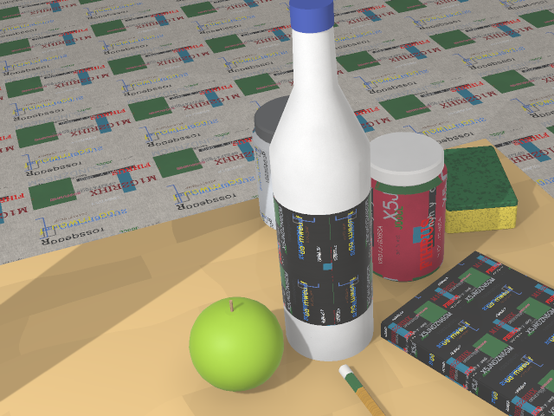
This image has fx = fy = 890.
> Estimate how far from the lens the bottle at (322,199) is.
Maybe 64.8 cm.
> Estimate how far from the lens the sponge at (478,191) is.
Maybe 86.8 cm.
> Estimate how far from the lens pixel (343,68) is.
Maybe 268.4 cm.
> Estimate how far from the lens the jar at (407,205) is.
Maybe 76.1 cm.
